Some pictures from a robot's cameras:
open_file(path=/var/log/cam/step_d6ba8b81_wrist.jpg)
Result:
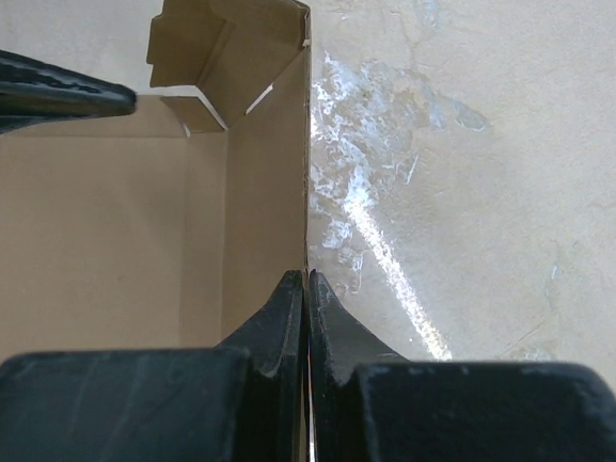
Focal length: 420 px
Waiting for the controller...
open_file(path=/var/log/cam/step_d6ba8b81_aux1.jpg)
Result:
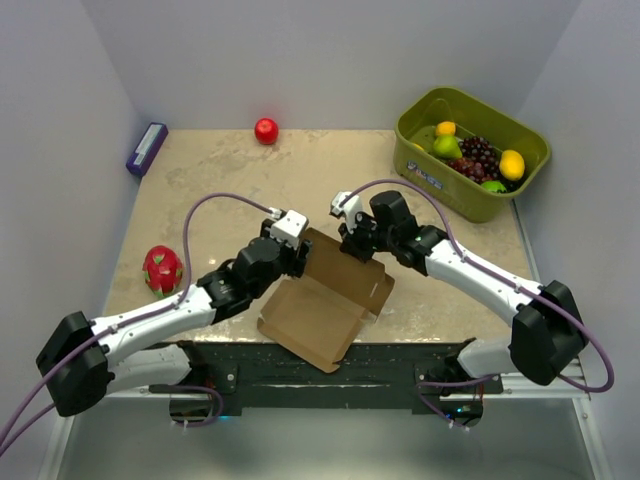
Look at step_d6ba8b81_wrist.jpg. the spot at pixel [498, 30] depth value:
27.9 centimeters
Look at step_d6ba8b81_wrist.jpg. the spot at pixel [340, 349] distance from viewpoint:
7.9 centimeters
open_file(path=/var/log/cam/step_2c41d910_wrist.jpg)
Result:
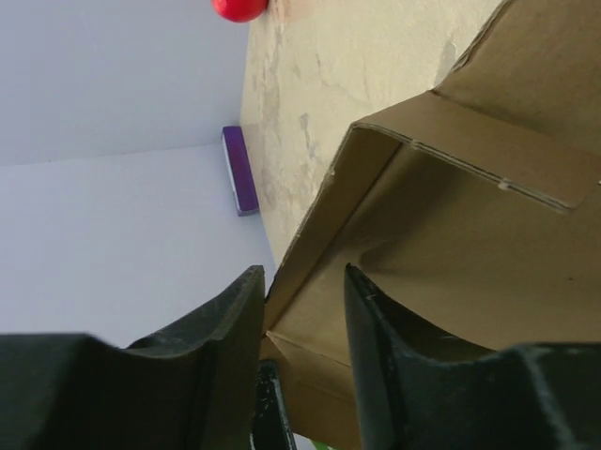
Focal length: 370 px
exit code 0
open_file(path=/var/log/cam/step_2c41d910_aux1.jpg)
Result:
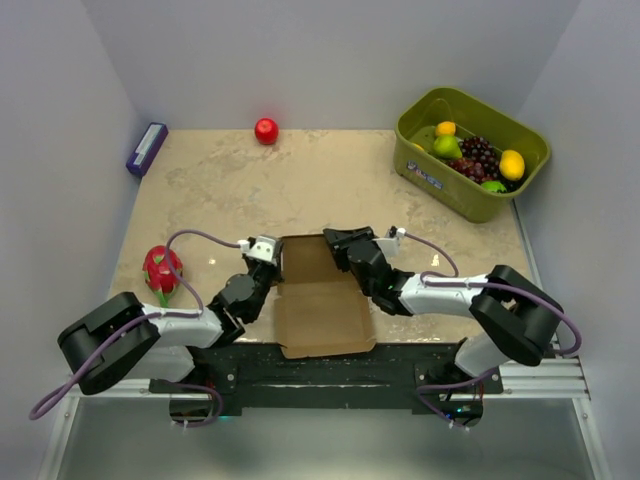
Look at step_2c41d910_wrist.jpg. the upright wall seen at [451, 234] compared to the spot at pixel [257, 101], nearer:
The upright wall seen at [451, 234]
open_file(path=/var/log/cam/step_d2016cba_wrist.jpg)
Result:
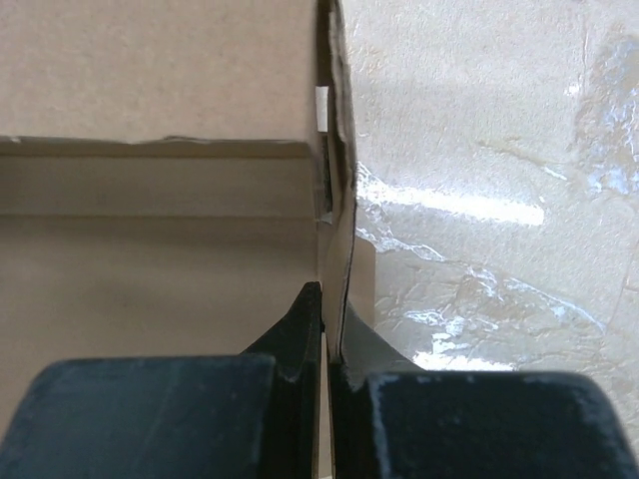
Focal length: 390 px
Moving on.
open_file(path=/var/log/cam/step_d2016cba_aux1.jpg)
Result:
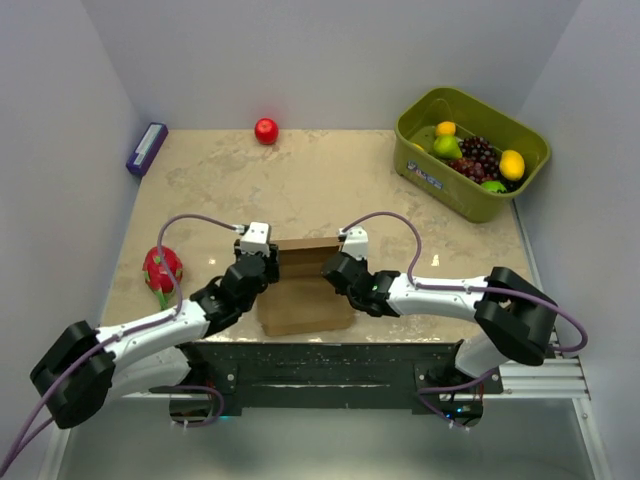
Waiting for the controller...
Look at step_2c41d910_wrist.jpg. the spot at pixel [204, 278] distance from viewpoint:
73.5 centimeters
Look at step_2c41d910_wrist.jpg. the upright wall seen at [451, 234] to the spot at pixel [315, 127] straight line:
30.0 centimeters
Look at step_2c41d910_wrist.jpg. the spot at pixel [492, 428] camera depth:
3.8 centimeters
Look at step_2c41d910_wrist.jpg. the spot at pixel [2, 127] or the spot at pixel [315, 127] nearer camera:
The spot at pixel [315, 127]
